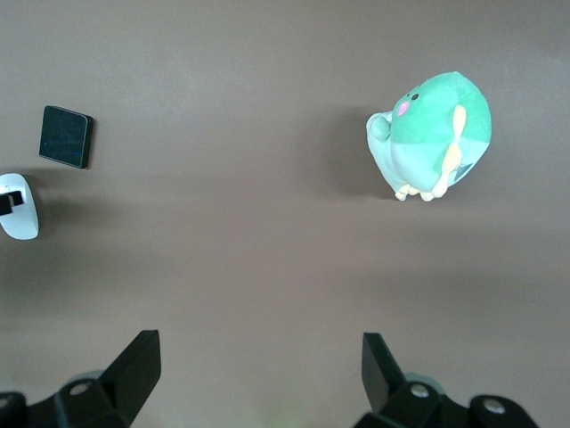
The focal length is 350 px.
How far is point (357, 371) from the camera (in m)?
0.592
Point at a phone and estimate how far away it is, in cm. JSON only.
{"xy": [67, 136], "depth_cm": 54.1}
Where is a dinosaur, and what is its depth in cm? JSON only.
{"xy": [431, 135], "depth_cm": 34.8}
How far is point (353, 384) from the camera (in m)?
0.598
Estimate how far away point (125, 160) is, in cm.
55.7
